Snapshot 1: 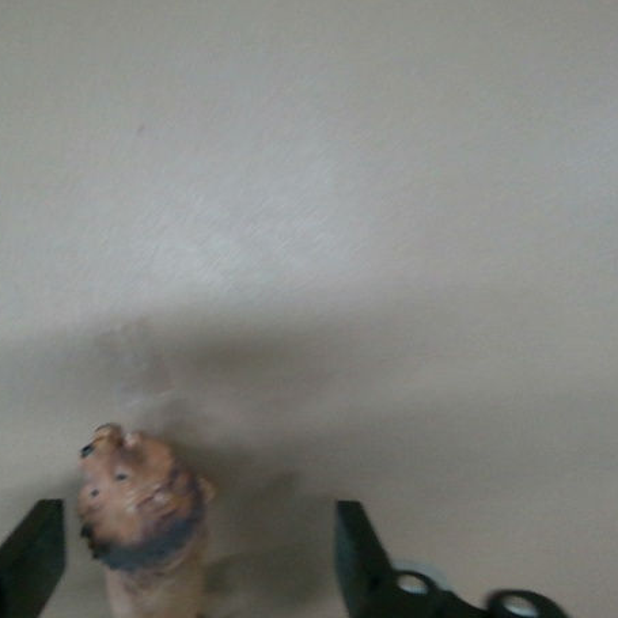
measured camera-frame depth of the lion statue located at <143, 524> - 136 mm
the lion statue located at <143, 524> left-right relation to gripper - Left
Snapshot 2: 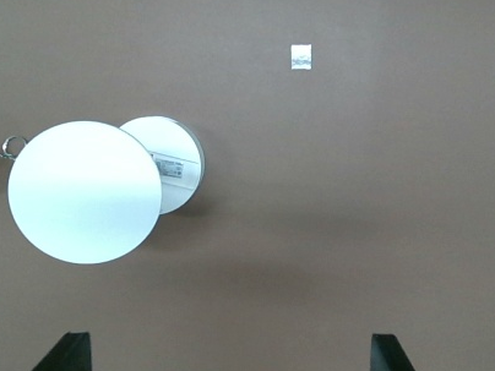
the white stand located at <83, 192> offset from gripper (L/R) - Left: 131 mm
